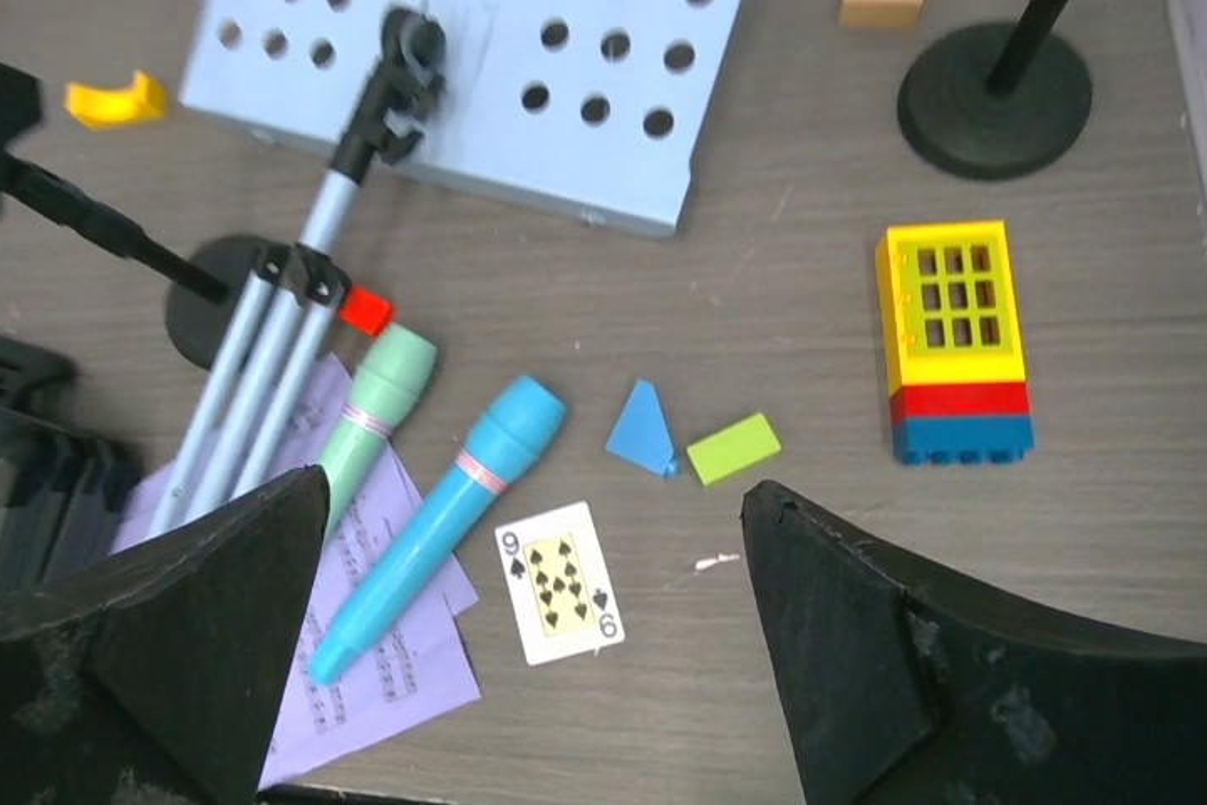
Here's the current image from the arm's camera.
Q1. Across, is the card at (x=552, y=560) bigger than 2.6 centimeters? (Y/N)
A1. Y.

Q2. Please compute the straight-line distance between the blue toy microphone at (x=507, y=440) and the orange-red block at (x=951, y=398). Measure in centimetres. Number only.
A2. 25.4

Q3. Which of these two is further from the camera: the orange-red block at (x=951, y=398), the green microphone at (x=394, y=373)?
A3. green microphone

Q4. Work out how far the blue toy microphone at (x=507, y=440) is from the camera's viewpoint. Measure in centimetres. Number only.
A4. 44.2

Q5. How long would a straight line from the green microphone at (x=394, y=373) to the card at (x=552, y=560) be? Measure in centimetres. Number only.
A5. 15.7

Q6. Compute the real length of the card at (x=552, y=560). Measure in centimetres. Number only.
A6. 8.7

